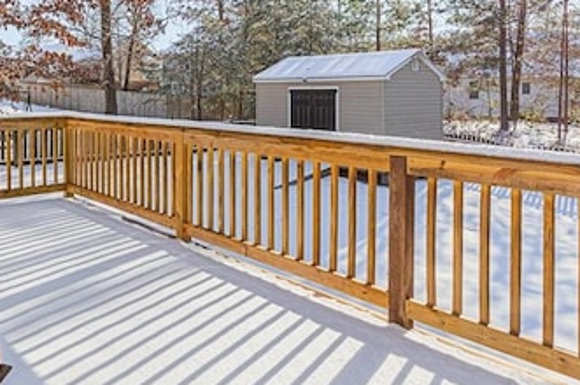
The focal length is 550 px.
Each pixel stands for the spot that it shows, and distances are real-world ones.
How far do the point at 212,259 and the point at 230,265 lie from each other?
0.51 feet

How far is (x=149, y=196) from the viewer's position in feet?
15.5

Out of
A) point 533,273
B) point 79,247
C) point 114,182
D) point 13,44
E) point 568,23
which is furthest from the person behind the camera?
point 568,23

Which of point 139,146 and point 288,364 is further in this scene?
point 139,146

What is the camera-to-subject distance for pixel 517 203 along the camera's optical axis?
2.52 metres

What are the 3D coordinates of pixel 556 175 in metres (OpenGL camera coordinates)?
(1.06, 0.08, -2.42)

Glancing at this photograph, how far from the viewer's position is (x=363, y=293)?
3.20 meters

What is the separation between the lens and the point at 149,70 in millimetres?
17820

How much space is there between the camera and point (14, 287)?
3.21 meters

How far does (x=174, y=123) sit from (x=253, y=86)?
12525mm

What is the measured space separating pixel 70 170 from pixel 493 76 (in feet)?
47.8

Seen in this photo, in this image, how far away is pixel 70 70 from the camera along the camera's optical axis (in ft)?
32.2

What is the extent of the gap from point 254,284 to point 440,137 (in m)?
10.7

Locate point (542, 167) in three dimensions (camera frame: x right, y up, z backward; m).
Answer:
(1.02, 0.12, -2.45)

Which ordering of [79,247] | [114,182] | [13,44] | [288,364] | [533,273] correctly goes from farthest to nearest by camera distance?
[13,44], [533,273], [114,182], [79,247], [288,364]

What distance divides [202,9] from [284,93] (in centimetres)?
578

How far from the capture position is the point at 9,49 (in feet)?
30.9

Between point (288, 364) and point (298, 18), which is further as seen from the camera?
point (298, 18)

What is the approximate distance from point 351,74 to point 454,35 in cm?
690

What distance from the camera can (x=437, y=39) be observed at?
57.9 feet

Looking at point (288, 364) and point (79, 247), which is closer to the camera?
point (288, 364)

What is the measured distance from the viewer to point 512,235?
2.64 m

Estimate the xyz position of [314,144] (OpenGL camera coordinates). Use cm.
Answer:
(13, 29, -327)
